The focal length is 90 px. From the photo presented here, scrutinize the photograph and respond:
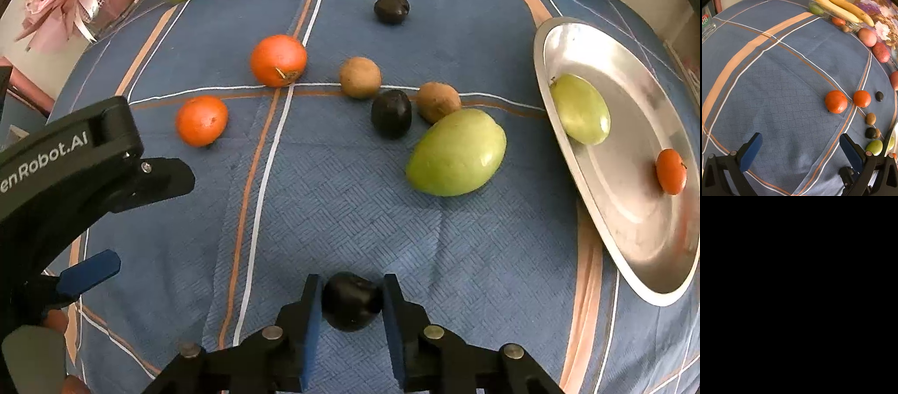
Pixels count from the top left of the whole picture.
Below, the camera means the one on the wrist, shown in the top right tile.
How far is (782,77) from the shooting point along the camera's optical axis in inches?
5.38

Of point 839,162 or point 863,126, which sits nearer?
point 839,162

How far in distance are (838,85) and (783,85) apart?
0.097 m

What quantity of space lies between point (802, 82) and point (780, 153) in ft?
0.366

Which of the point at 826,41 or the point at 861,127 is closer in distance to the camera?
the point at 861,127

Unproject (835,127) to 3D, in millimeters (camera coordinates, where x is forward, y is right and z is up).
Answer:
(140, 59, -48)

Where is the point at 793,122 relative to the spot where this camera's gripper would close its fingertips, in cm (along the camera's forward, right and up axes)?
(0.0, -0.9, 1.1)

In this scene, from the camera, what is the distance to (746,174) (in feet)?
0.297

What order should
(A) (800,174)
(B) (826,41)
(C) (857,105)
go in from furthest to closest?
(B) (826,41)
(C) (857,105)
(A) (800,174)

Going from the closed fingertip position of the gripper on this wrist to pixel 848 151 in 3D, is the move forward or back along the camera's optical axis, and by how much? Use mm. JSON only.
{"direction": "back", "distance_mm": 54}

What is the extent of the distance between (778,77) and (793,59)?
4.2 centimetres

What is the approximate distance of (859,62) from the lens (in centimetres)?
18.6

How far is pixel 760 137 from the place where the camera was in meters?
0.091

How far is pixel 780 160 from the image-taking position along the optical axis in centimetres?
11.1

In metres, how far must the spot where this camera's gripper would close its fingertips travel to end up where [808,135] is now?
0.017

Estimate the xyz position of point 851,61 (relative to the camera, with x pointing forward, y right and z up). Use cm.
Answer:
(17.9, 11.8, 8.8)

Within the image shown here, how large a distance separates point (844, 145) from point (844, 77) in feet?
0.417

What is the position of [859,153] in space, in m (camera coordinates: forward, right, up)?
(0.057, 0.052, -0.047)

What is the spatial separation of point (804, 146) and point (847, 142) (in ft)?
0.221

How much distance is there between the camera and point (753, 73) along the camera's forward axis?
5.03 inches

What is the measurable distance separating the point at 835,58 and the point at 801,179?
0.772 ft

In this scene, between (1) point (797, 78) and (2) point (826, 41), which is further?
(2) point (826, 41)

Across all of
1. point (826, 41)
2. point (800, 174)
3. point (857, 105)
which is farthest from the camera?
point (826, 41)

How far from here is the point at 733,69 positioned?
0.398 ft

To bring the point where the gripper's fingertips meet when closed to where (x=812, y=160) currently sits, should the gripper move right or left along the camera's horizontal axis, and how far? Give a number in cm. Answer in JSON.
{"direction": "right", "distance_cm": 2.0}

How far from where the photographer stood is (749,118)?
0.375ft

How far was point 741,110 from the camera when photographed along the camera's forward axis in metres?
0.113
